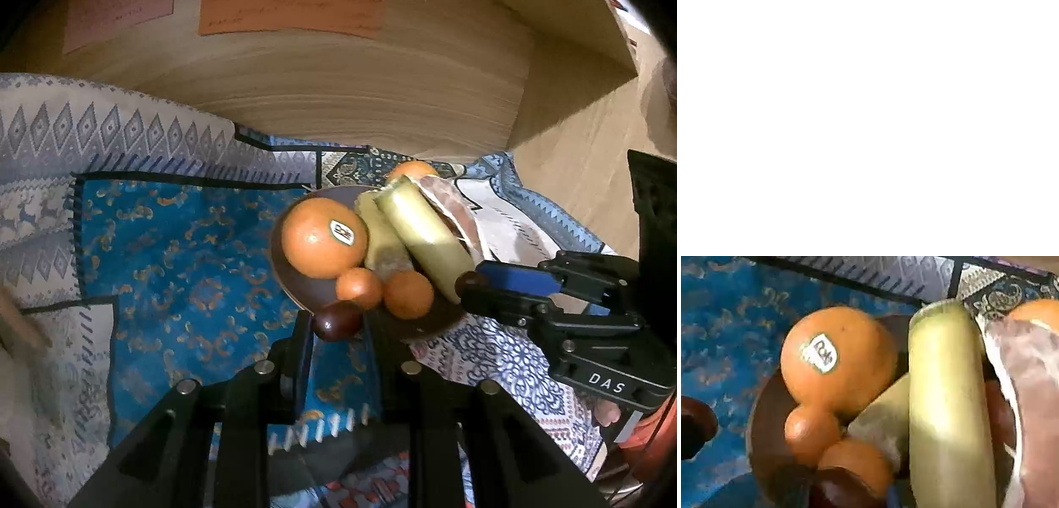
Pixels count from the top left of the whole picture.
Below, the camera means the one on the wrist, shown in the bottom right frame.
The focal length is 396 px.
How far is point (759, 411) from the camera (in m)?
0.22
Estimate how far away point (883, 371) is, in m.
0.21
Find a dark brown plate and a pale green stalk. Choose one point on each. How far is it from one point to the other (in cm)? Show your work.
Dark brown plate: at (765, 447), depth: about 20.6 cm
Pale green stalk: at (950, 415), depth: about 15.4 cm
Offset across the image: about 8.7 cm
Depth offset = 20.6 - 15.4 = 5.2 cm
Distance = sqrt(offset across the image^2 + depth offset^2) = sqrt(8.7^2 + 5.2^2) = 10.1 cm
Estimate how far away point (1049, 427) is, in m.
0.15
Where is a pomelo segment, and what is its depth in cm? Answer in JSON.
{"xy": [1049, 441], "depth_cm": 14.4}
